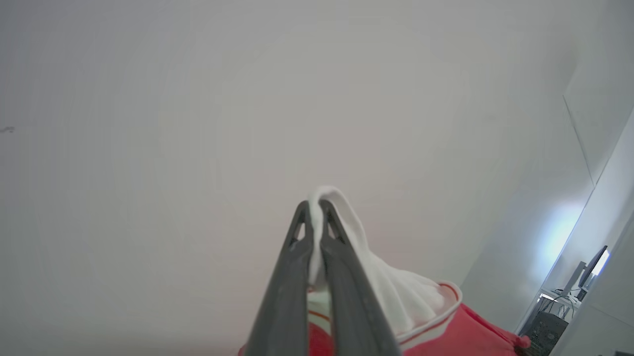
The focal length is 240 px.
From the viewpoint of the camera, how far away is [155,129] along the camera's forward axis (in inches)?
9.07

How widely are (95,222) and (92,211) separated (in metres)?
0.01

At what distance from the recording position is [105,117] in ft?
0.68

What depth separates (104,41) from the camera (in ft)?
0.67

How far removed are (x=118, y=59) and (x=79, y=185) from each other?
0.12 metres

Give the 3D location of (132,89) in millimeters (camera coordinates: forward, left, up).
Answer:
(213, 164, 72)

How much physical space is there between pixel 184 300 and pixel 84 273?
100mm

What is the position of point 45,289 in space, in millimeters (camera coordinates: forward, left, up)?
(216, 258, -114)

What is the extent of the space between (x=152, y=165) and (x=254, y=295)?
201 millimetres

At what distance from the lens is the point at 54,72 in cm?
19.8

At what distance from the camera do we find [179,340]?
286mm

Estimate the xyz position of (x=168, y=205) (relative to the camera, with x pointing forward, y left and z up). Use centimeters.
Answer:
(24.3, 14.8, -3.6)

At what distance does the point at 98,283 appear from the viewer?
23.4 cm

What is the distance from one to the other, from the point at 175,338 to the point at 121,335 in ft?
0.19

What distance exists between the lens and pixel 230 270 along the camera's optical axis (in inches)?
11.35

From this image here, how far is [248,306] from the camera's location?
1.021ft

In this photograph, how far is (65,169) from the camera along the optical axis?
20.3 centimetres

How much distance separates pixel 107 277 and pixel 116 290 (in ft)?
0.06
